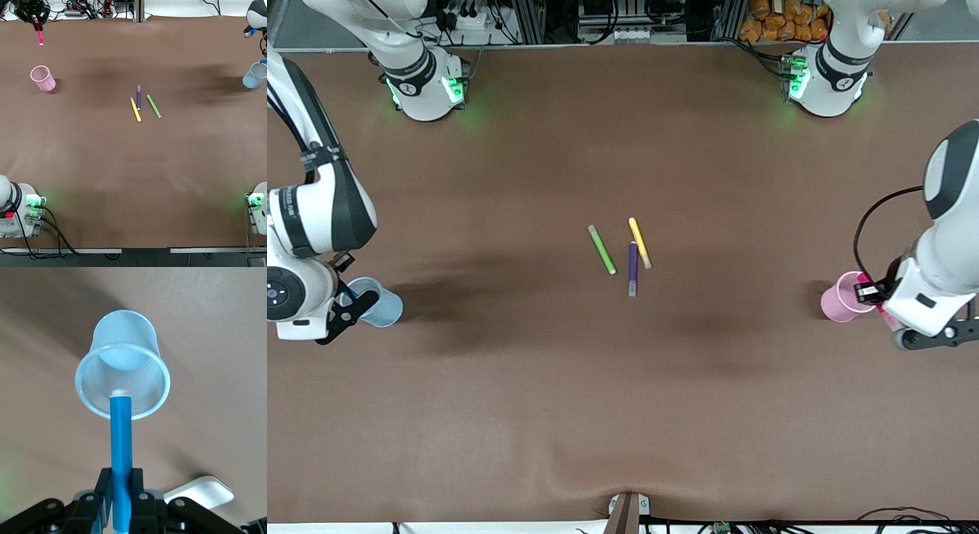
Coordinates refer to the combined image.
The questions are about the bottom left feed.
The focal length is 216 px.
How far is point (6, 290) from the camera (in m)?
0.232
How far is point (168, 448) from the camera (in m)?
0.408
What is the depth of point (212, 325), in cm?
26.0
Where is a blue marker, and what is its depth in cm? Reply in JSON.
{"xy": [120, 434], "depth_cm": 14.6}
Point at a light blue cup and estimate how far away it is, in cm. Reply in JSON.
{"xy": [123, 372], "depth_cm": 28.6}
